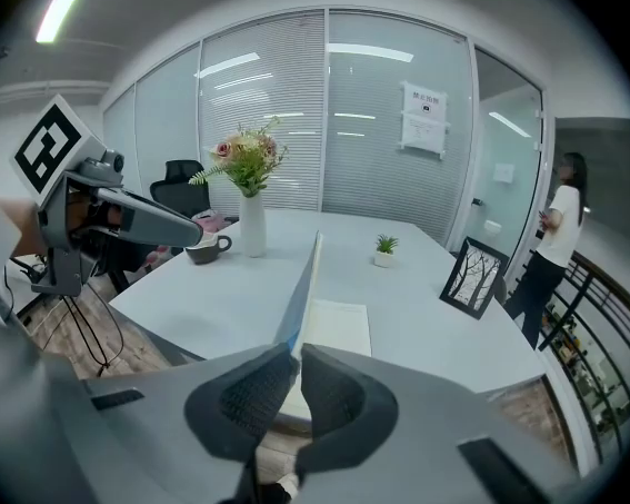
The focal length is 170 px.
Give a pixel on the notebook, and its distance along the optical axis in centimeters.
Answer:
[337, 325], 27.0 centimeters

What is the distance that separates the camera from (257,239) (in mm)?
445

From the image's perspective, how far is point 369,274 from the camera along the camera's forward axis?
0.431 meters

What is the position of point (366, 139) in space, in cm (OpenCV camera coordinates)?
(35.7, -76.2, 101.9)

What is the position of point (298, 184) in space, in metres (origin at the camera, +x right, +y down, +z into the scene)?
(-0.119, -0.506, 1.203)

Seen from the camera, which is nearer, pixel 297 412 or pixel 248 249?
pixel 297 412

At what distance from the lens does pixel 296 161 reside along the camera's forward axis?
1.135 m

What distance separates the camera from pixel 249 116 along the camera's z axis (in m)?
1.011

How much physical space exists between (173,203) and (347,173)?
130.7cm

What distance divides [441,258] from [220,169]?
749 mm

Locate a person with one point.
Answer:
(557, 240)

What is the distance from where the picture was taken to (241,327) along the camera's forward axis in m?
0.246

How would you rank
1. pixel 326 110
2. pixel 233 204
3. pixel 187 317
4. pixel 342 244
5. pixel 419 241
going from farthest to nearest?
1. pixel 233 204
2. pixel 326 110
3. pixel 419 241
4. pixel 342 244
5. pixel 187 317

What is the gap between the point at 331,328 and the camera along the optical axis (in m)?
0.262

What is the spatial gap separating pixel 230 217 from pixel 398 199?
1.388 meters

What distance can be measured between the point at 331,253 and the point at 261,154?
1.131 ft

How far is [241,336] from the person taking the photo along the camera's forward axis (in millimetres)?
232

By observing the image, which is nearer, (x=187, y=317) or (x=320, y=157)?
(x=187, y=317)

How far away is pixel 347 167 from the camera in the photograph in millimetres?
1120
